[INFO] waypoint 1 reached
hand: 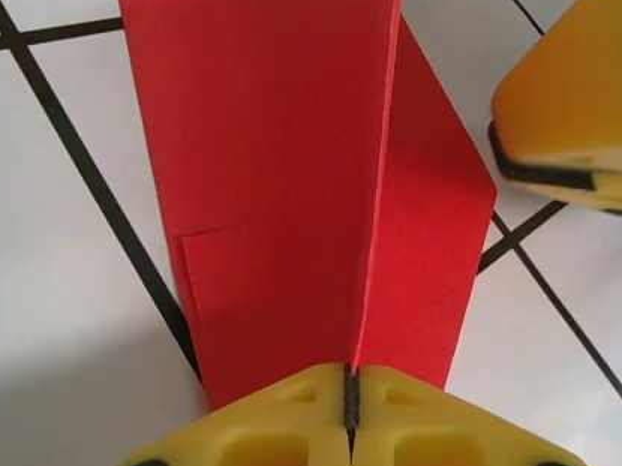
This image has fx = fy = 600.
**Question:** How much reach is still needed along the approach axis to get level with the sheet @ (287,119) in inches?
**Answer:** about 2.9 inches

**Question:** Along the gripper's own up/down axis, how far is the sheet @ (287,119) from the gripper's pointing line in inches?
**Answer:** 0.7 inches up

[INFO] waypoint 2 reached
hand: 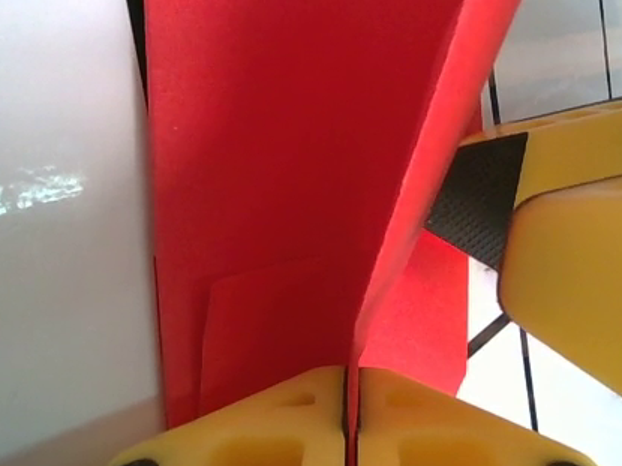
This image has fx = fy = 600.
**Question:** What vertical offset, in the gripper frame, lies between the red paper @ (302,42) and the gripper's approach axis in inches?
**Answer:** 2.0 inches up

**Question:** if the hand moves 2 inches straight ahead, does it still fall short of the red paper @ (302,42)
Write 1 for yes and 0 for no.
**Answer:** 0

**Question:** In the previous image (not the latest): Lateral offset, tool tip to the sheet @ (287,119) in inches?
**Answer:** 0.6 inches to the left

